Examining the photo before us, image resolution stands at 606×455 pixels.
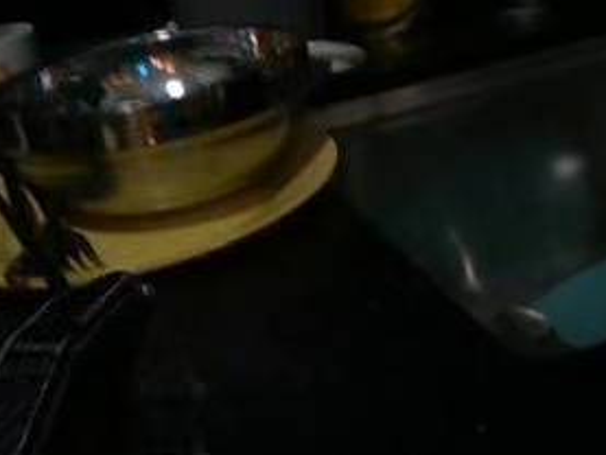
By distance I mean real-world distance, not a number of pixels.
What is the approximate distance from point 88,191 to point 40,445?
36.9 cm

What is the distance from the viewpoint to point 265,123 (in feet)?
1.445

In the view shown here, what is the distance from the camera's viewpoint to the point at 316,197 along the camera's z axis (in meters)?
0.462

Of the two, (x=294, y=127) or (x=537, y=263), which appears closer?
(x=294, y=127)

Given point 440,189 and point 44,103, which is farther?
point 440,189

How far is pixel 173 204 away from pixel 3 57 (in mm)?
241

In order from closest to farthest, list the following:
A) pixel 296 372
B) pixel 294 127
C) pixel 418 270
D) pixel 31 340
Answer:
pixel 31 340 → pixel 296 372 → pixel 418 270 → pixel 294 127

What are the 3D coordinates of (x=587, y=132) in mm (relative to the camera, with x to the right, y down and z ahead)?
(226, -76, 697)

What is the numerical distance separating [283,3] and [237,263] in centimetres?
27.3

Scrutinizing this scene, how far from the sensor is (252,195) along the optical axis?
454mm

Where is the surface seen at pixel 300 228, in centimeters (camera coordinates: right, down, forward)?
(-0.1, 0.0, 43.2)

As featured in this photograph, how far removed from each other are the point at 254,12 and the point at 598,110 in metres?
0.283

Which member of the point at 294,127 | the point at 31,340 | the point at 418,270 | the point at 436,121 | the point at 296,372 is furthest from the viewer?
the point at 436,121

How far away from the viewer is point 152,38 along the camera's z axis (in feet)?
1.745

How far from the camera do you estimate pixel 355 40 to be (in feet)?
2.361

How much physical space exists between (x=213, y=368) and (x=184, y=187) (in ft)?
0.417

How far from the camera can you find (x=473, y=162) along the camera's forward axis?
679 millimetres

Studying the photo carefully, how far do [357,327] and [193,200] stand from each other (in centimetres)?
13.5

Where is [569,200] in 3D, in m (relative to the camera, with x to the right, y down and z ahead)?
(0.215, -0.023, 0.711)

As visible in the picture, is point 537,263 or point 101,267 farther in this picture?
point 537,263

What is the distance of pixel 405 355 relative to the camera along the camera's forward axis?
12.30 inches

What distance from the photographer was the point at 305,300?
0.364 meters

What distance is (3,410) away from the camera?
0.257 feet
